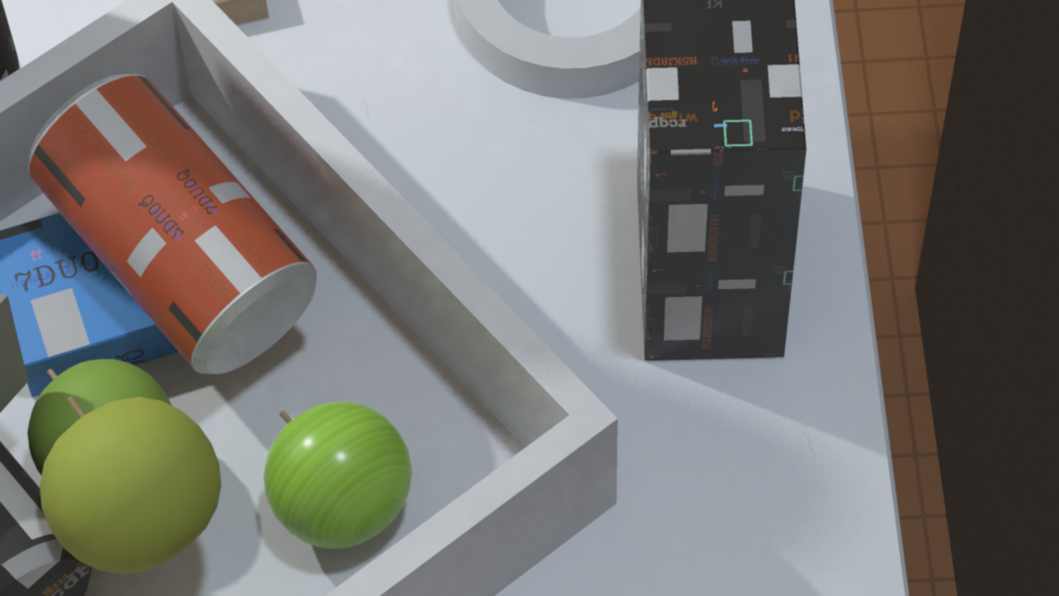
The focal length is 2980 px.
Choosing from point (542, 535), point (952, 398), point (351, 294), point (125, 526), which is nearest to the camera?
point (125, 526)

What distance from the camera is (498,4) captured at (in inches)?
54.12

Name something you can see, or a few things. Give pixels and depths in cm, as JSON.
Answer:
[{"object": "box", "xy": [718, 176], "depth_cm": 117.8}]

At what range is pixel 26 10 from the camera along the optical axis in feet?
4.62

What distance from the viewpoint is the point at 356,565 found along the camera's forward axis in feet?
4.11

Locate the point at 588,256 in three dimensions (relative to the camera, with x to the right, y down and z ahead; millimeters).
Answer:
(27, -19, 1332)

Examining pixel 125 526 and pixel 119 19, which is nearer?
pixel 125 526

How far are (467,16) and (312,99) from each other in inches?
3.19

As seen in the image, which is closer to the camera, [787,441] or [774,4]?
[774,4]

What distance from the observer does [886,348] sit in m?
2.09

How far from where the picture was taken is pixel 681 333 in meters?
1.28

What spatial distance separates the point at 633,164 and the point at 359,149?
125 millimetres

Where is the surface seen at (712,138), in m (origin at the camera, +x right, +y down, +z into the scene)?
(0.072, -0.062, 1.165)

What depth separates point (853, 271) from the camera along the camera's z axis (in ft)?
4.35

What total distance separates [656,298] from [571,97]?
154 millimetres

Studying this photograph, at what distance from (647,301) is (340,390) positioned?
142 mm

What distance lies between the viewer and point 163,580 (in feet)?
4.10

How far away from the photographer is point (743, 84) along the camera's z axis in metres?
1.18
